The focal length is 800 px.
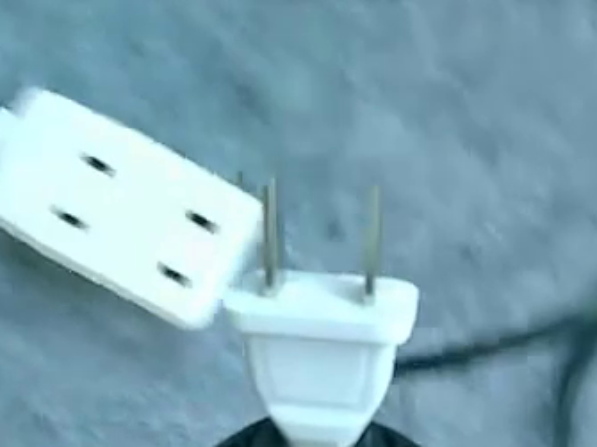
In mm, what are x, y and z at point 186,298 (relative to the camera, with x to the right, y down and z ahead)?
(-22, 15, 157)

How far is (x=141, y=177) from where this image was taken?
157mm

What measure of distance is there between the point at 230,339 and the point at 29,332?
0.139 feet

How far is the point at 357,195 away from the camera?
17.5 centimetres

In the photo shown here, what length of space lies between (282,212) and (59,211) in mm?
45

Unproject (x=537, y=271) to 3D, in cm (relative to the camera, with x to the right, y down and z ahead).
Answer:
(5.3, 1.1, 17.5)

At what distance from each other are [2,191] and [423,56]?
89 mm

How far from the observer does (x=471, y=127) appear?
17.4cm

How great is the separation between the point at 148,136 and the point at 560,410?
10.9cm

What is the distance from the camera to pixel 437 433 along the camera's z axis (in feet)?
0.578

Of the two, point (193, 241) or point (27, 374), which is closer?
point (193, 241)

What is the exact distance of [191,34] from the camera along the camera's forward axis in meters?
0.175

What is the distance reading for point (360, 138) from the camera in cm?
17.5

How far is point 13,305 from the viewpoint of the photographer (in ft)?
0.581

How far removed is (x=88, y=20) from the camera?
0.175m

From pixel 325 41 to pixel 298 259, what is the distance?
1.83 inches

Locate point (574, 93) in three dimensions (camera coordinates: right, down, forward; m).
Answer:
(0.060, -0.028, 0.174)

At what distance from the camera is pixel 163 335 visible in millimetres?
177

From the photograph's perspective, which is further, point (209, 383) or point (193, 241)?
point (209, 383)

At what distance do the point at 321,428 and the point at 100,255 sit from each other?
67 millimetres
